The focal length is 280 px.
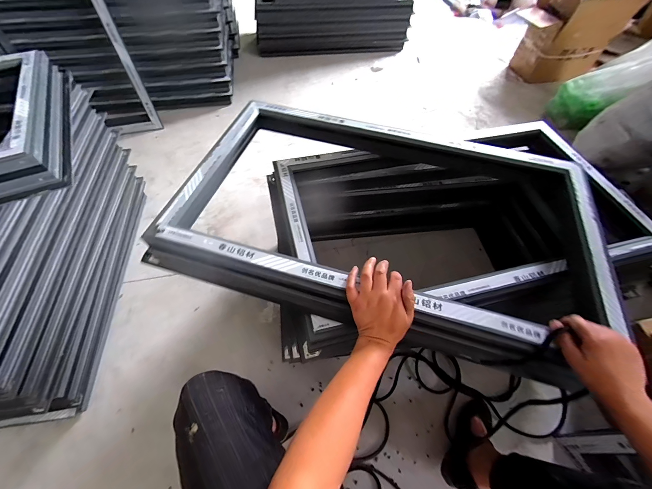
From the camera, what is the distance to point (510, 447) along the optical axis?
81.1 centimetres

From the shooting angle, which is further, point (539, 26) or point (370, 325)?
point (539, 26)

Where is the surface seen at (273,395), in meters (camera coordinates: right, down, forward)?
(-0.165, 0.478, 0.893)

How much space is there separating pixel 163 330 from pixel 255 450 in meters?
0.768

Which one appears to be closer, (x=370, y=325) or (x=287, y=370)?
(x=370, y=325)

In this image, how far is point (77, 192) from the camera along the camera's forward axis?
2.882ft

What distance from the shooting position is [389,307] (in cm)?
44.7

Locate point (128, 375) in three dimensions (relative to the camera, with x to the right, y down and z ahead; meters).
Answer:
(-0.636, 0.420, 0.905)

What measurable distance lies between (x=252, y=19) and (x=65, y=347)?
2.345 meters

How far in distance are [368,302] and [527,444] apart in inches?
30.25

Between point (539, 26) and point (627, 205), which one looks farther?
point (539, 26)

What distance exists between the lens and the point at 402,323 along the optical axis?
0.442 m

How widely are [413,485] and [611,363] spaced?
62.7cm

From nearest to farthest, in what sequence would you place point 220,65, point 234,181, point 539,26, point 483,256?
1. point 483,256
2. point 234,181
3. point 220,65
4. point 539,26

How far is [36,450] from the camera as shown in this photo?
78.2 cm

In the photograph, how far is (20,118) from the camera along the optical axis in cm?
60.8

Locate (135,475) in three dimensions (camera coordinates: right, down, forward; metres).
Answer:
(-0.515, 0.626, 0.764)

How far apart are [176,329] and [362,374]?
84.9 cm

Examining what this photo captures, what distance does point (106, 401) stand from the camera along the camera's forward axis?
2.789ft

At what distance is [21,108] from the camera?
0.628m

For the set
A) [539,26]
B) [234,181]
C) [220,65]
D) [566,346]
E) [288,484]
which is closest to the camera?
[288,484]

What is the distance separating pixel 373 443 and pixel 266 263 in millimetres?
656

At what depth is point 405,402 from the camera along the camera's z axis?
86.5 centimetres
